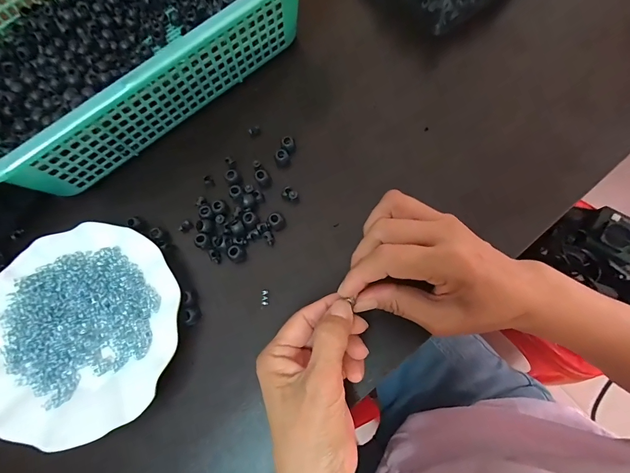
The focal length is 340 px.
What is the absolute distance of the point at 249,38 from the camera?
336mm

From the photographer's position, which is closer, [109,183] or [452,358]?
[109,183]

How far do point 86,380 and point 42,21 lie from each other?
399 mm

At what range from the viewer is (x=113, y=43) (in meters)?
0.40

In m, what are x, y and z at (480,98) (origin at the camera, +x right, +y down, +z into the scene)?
(0.179, -0.150, 0.366)

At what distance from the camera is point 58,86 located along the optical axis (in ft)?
1.17

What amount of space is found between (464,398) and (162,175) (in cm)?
42.8

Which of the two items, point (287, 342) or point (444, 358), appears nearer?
point (287, 342)

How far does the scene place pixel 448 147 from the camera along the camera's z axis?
40.4 centimetres

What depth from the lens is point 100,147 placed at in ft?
1.05

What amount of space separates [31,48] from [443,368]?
616 millimetres

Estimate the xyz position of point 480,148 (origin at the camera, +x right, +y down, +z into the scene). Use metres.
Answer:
(0.186, -0.099, 0.380)

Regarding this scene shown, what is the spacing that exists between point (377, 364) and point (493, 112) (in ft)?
0.94

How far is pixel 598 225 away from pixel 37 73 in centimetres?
79.8

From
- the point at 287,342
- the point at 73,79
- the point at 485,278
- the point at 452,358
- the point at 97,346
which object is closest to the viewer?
the point at 485,278

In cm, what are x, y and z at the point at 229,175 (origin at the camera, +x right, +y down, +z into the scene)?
(-8.7, -6.2, 34.6)

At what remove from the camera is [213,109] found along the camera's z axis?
388 mm

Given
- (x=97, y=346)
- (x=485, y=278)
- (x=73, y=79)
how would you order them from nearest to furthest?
1. (x=485, y=278)
2. (x=97, y=346)
3. (x=73, y=79)

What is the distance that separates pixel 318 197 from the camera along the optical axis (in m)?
0.34

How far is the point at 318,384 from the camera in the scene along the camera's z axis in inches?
7.87

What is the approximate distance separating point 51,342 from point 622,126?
1.866 feet

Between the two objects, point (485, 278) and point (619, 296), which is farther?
point (619, 296)

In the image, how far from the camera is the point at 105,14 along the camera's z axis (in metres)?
0.41
